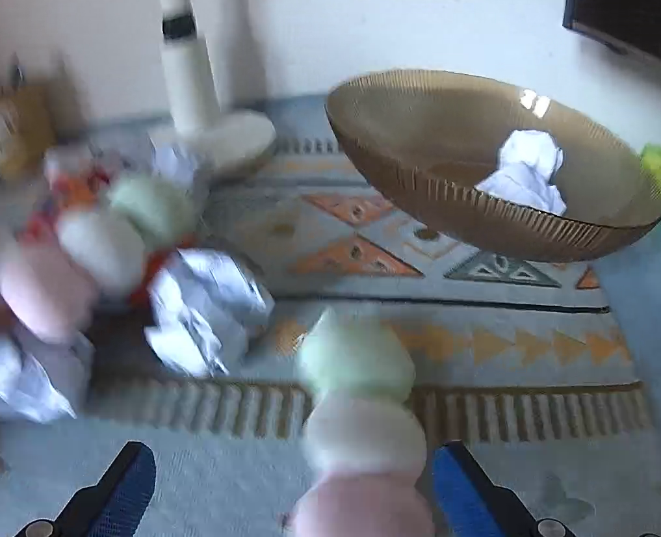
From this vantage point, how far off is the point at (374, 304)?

Depth: 22.3 centimeters.

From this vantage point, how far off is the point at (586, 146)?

Depth: 30.0 centimeters.

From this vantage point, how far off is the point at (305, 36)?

Depth: 39.5 centimeters.

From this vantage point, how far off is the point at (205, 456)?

Depth: 15.5 centimeters.

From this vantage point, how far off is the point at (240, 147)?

Depth: 34.6 centimeters.

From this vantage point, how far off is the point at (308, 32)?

Depth: 39.1 centimeters.

